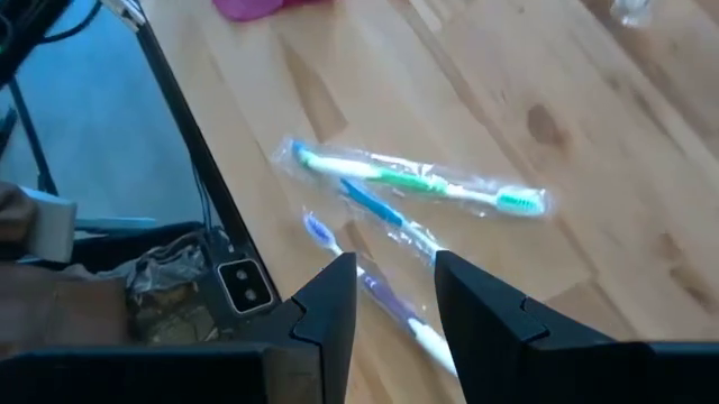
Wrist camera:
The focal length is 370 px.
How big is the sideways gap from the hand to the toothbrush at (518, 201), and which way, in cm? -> right by 9.1 cm
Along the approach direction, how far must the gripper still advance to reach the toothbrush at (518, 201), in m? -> 0.134 m
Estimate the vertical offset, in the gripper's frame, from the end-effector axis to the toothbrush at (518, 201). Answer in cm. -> down by 3.1 cm
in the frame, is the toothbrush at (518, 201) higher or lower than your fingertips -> higher
